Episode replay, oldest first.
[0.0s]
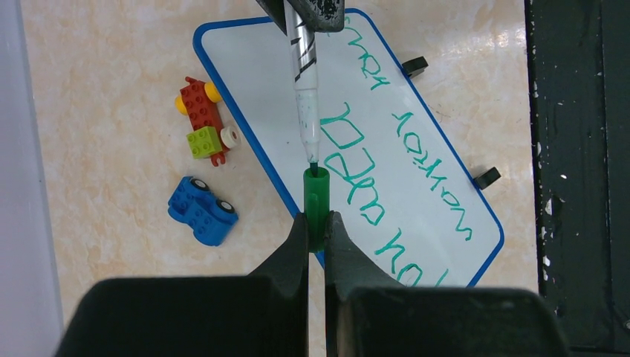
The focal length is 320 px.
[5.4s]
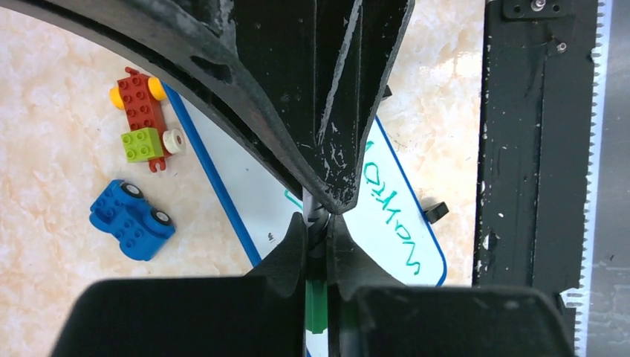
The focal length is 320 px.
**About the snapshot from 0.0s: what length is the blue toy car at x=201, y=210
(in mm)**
Approximately 96 mm.

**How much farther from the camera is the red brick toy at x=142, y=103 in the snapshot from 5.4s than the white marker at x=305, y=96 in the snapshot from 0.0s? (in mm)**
236 mm.

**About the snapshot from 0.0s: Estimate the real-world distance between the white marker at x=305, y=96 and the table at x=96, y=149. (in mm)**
Approximately 498 mm.

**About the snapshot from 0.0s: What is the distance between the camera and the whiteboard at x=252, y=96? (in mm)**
Approximately 242 mm.

